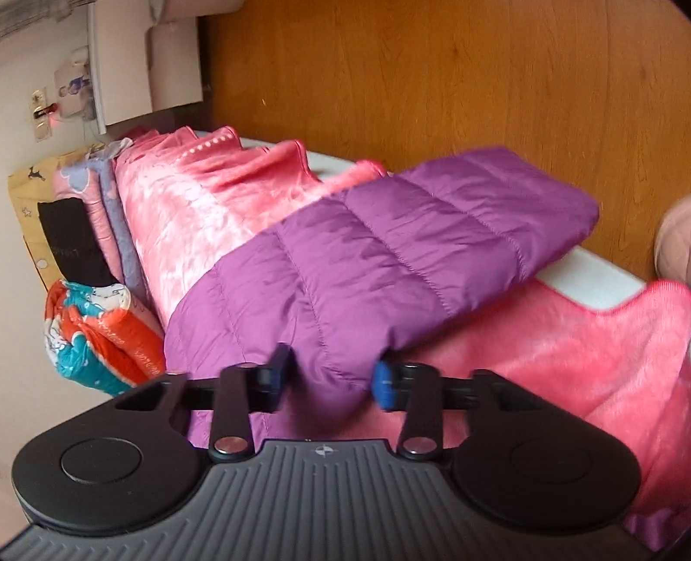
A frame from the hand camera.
The distance from the camera to the spot at pixel <139, 475> is 4 centimetres.
The depth of the spot at pixel <322, 112> is 68 centimetres.
Checking the spot at pixel <350, 25> against the spot at pixel <398, 15>, the farther from the camera turns out to be the spot at pixel <350, 25>.
Of the spot at pixel <64, 289> and the spot at pixel <365, 7>, the one farther from the camera is the spot at pixel <64, 289>.
In this image, the depth of the spot at pixel <245, 34> is roughly 72 centimetres.
The actual distance between the spot at pixel <139, 475> and the spot at pixel <322, 112> is close to 77 centimetres.
As the crow flies, the spot at pixel <365, 7> to the spot at pixel <245, 34> is 46 centimetres.
The distance from the spot at pixel <64, 289> to the spot at pixel <350, 25> is 146 centimetres.
